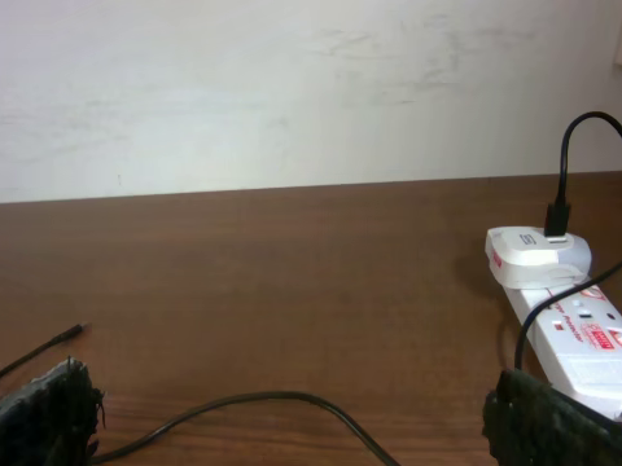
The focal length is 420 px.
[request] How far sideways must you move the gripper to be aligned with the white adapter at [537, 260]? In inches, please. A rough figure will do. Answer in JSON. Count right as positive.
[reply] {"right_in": 7}
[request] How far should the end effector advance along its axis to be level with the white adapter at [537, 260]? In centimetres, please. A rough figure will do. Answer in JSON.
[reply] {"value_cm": 22}
